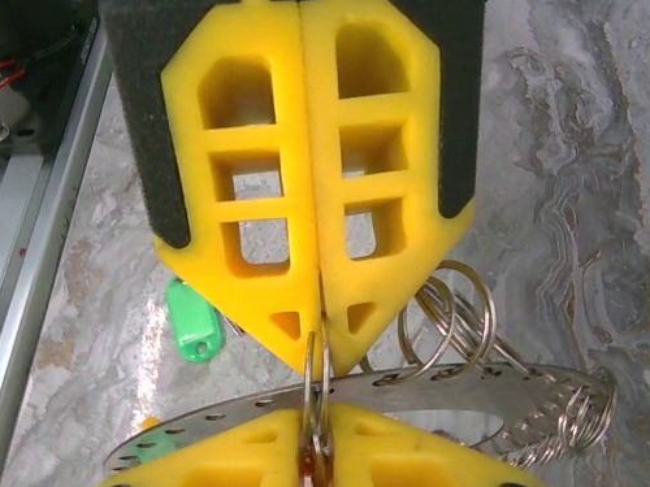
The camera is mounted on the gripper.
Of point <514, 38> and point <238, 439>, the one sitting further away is point <514, 38>.
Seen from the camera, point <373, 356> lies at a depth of 9.4 inches.
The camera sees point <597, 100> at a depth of 12.3 inches.
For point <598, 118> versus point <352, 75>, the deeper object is point <598, 118>.
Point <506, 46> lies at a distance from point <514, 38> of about 0.4 inches.
